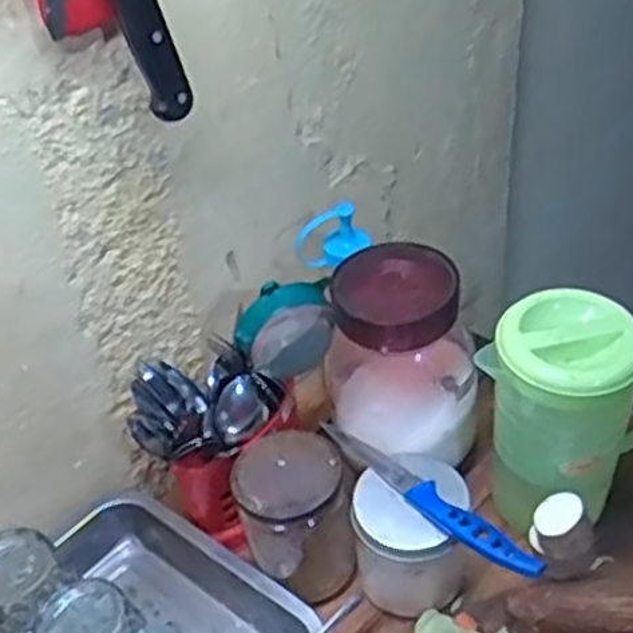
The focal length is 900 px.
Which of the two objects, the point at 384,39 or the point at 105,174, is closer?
the point at 105,174

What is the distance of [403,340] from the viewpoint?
2.321 feet

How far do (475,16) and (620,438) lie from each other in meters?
0.453

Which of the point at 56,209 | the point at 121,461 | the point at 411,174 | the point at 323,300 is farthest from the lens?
the point at 411,174

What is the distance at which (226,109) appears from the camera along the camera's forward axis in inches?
28.49

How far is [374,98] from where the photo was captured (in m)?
0.845

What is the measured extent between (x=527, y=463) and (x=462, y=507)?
0.246 ft

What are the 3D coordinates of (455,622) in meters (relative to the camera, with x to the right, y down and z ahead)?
(0.109, 0.241, 0.688)

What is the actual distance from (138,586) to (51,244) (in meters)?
0.297

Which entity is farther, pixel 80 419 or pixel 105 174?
pixel 80 419

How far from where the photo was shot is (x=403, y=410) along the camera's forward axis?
2.523 ft

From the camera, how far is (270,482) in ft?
2.187

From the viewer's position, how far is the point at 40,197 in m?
0.638

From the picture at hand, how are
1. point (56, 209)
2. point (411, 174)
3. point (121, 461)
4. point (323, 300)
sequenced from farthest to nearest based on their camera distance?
point (411, 174)
point (121, 461)
point (323, 300)
point (56, 209)

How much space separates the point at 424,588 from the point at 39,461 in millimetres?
323

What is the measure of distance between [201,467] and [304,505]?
0.334 feet

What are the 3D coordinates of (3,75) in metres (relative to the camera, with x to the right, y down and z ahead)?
(-0.192, -0.148, 0.582)

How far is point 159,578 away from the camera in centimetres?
76.1

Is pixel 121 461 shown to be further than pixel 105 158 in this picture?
Yes

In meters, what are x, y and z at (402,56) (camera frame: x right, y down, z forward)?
(0.083, -0.247, 0.862)

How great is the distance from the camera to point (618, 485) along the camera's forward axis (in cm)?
74.6

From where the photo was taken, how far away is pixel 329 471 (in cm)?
66.8

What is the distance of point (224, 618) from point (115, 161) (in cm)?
36.6
